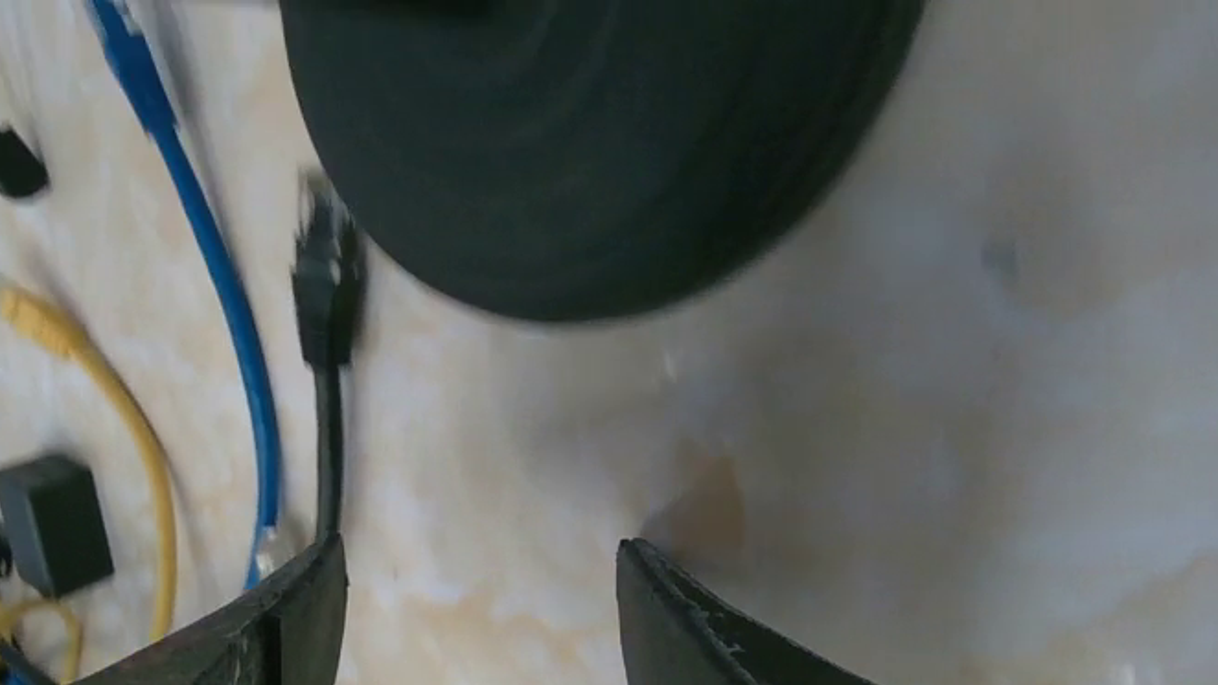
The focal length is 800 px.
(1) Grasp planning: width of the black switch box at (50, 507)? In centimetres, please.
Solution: 3.8
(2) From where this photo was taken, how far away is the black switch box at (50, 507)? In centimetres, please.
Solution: 29.8
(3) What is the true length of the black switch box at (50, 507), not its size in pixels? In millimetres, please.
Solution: 55
